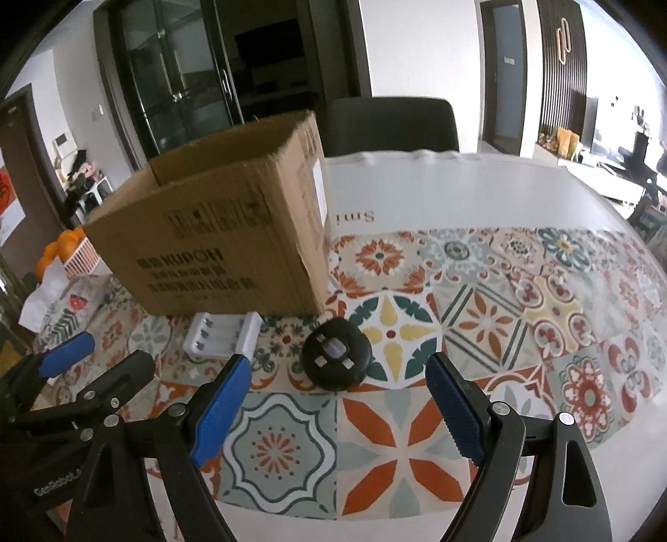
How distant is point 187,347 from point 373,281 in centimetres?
19.5

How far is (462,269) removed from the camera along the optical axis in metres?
0.25

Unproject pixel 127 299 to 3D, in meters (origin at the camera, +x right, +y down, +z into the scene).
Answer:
(-0.324, 0.019, 0.300)

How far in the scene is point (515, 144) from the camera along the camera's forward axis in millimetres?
2141

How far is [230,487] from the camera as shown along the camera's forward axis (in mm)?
137

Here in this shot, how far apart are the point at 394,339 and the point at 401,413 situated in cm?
6.4

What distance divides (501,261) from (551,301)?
76 mm

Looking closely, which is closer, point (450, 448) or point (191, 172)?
point (450, 448)

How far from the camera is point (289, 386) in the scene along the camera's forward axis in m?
0.19

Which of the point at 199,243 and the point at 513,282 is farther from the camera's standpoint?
the point at 513,282

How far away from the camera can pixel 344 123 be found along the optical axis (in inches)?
24.10

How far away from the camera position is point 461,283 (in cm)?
23.8

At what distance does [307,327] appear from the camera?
0.751ft

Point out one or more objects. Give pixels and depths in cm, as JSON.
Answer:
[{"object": "charger", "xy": [223, 337], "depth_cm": 22.5}]

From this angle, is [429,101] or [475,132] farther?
[475,132]

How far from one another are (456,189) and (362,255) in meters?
0.22

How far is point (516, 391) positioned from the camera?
15.6 centimetres

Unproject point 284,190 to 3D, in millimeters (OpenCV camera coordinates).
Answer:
(-31, -57, 141)
